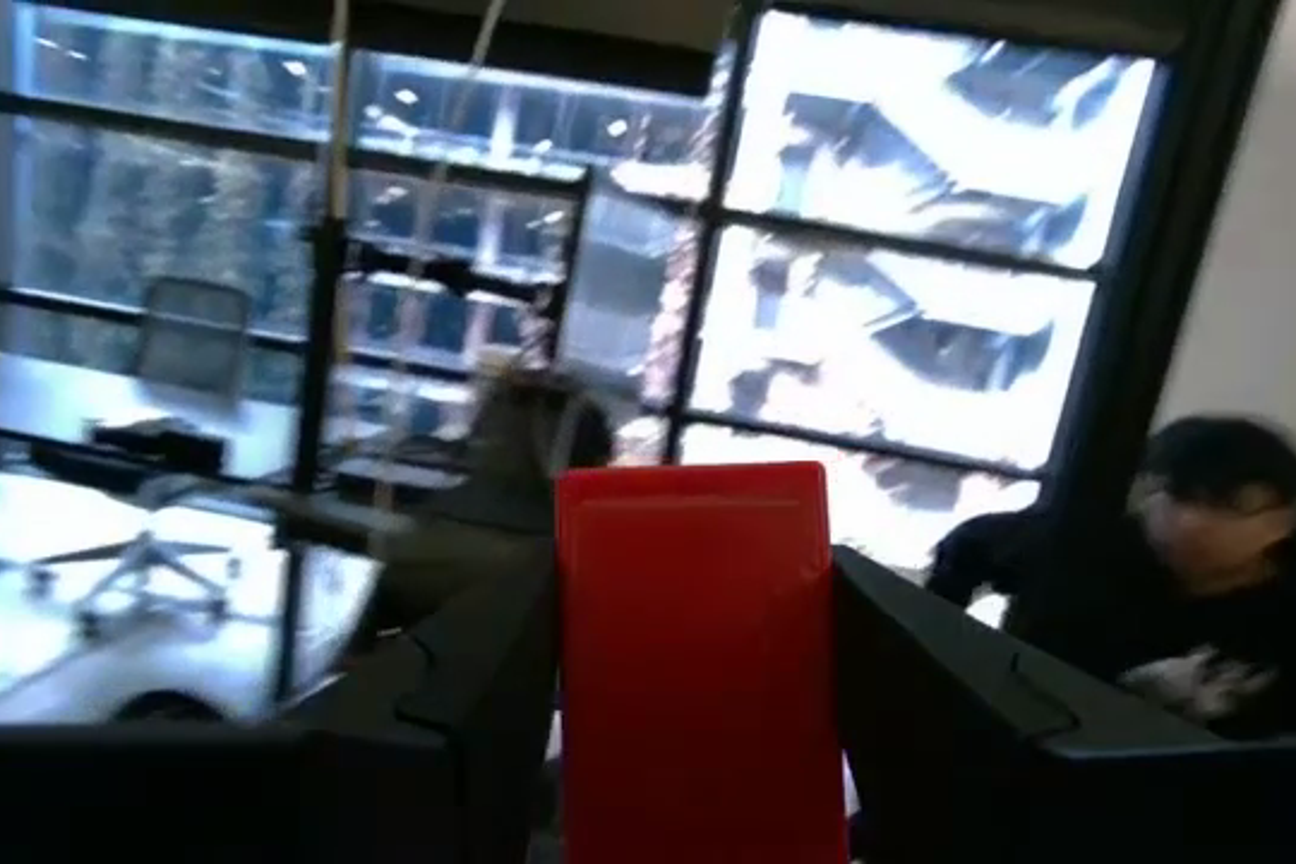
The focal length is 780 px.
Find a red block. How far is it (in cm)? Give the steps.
Pixel: (694, 548)
Endpoints: (562, 670), (831, 662)
Apparent size = sqrt((831 - 562)^2 + (670 - 662)^2) = 269 px
Actual size ≈ 3.3 cm
Distance = focal length * actual size / apparent size = 780 * 3.3 / 269 = 9.6 cm
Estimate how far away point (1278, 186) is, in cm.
241.9
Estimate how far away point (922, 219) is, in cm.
313.4
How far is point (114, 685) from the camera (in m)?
2.270
